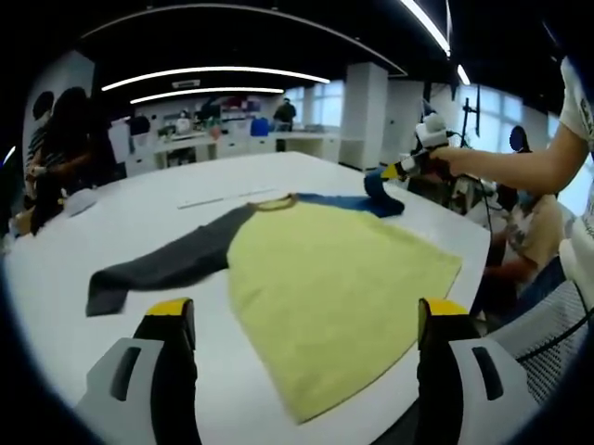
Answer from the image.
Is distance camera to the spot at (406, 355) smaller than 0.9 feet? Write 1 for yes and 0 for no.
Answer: 1
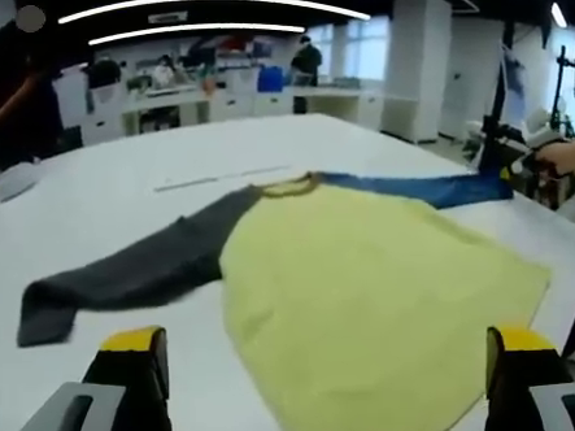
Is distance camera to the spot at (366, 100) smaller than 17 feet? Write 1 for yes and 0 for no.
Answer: 1
